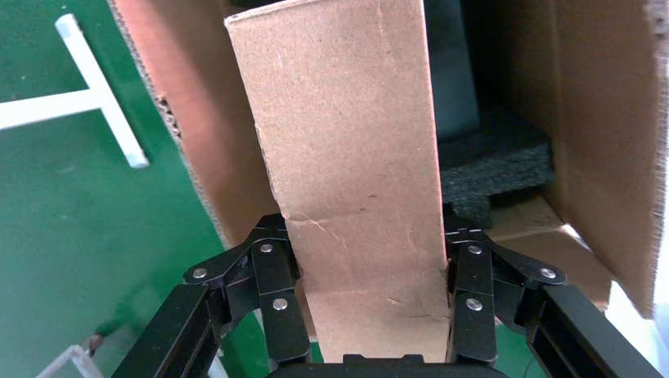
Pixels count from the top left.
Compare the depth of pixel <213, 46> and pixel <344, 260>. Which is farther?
pixel <213, 46>
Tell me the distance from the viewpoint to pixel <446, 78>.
0.408 m
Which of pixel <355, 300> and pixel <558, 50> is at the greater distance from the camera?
pixel <558, 50>
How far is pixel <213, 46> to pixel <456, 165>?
0.263 m
